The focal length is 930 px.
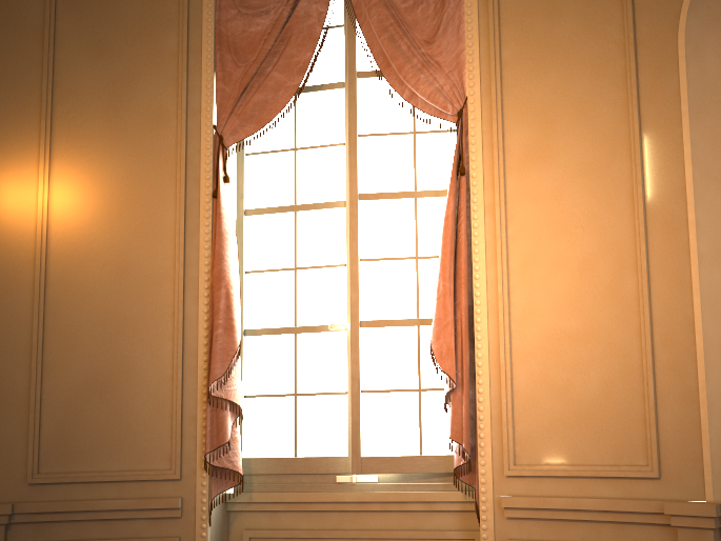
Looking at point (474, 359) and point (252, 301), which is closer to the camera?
point (474, 359)

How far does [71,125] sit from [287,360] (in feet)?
5.16

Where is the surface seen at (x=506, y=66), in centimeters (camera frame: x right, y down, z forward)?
(66, -92, 419)

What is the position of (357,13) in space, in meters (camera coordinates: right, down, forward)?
(-0.01, -1.27, 4.64)

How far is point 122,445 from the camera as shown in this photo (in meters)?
4.53

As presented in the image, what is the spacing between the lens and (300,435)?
15.1ft

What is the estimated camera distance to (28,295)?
4.63 metres

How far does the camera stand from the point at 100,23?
4.87 meters

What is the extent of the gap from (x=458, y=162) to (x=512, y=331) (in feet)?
2.74

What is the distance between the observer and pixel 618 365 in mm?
3673

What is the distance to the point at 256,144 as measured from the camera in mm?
4944

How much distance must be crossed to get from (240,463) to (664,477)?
6.59 ft

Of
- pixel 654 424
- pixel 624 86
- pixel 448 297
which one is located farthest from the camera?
pixel 448 297

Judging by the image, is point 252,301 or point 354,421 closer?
point 354,421

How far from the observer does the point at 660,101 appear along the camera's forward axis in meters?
3.66

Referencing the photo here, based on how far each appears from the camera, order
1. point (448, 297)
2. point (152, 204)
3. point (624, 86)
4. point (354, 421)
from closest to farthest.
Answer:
point (624, 86) < point (448, 297) < point (354, 421) < point (152, 204)

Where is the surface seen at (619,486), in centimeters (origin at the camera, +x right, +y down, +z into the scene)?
(103, 86, 361)

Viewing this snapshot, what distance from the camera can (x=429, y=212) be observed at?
177 inches

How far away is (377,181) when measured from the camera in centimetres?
457

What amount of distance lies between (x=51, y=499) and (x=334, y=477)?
1.31m

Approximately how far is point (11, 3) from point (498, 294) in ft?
9.33

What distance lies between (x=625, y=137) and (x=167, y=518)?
2708mm

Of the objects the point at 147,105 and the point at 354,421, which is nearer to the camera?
the point at 354,421
